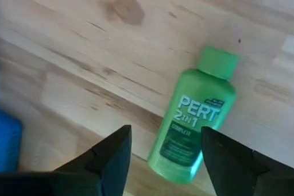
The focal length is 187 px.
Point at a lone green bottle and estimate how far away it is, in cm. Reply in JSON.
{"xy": [192, 133], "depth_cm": 11.9}
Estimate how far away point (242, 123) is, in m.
0.133
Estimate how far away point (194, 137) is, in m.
0.120
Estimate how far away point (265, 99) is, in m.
0.125
